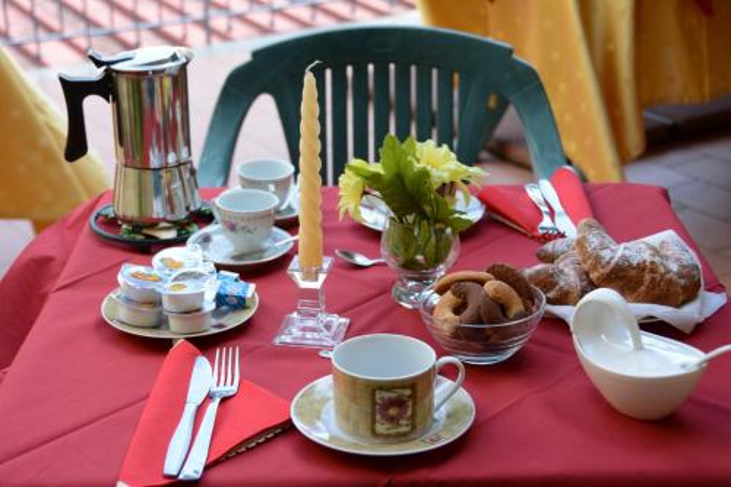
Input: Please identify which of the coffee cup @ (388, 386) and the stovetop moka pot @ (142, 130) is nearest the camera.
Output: the coffee cup
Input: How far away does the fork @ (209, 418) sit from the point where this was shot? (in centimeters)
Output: 157.4cm
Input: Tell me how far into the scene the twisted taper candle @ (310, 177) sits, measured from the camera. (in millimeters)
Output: 1742mm
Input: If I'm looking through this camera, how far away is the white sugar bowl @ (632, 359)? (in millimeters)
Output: 1610mm
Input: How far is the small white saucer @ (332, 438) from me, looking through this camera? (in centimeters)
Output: 153.3cm
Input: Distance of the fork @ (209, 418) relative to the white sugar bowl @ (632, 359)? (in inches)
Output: 15.2in
